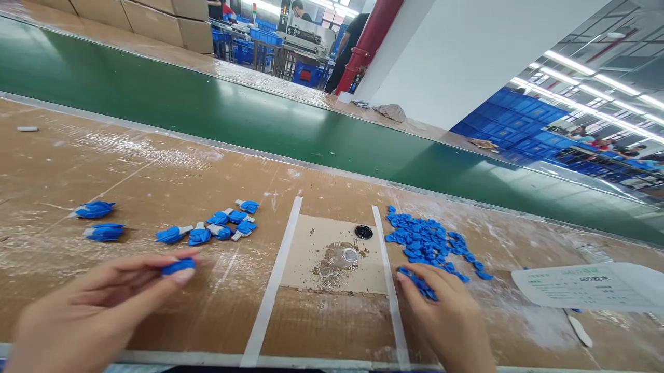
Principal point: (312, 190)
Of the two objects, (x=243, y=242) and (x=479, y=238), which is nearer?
(x=243, y=242)

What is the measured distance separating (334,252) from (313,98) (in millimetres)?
1020

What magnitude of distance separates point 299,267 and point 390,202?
28.9 cm

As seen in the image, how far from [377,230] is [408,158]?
54.37 inches

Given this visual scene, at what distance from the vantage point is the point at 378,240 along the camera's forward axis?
31.3cm

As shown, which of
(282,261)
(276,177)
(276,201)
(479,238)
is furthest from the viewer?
(479,238)

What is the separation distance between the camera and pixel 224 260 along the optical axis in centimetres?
22.6

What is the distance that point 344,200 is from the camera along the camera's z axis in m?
0.368

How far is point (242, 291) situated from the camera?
0.206 metres

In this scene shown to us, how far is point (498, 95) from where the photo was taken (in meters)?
1.389

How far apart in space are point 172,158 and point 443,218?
64.3 cm

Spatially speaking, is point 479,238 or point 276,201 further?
point 479,238

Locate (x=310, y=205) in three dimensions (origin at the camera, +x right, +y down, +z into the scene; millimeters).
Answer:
(-5, 41, 332)

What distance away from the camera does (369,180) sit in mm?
460

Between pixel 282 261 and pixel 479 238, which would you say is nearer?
pixel 282 261

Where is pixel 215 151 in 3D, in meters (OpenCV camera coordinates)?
(-0.222, -0.115, 0.374)

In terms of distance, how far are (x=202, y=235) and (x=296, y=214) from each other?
146mm

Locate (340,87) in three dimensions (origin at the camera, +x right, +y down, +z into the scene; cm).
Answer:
(26.6, -130.2, 158.8)

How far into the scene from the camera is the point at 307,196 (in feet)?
1.141

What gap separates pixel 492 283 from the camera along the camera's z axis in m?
0.319

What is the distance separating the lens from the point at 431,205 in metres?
0.448

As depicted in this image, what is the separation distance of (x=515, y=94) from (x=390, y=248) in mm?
2131

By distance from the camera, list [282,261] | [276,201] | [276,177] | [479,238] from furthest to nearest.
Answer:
1. [479,238]
2. [276,177]
3. [276,201]
4. [282,261]
